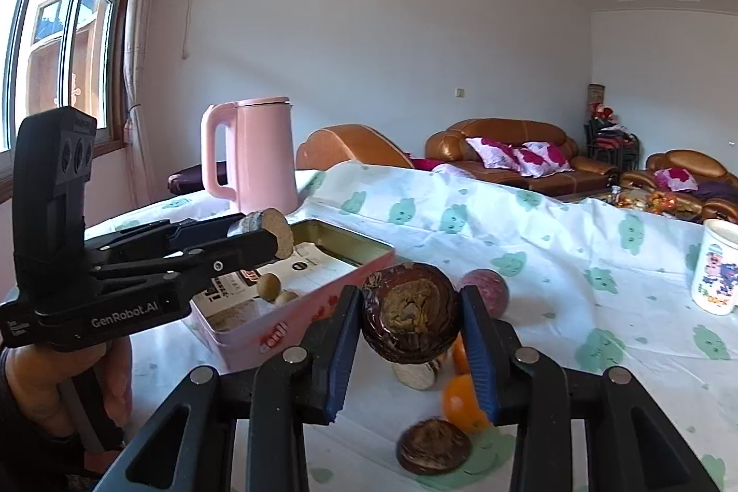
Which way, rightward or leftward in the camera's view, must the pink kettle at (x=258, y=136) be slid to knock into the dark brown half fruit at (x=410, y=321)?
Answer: rightward
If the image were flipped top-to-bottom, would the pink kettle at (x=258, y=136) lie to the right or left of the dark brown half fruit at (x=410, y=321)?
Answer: left
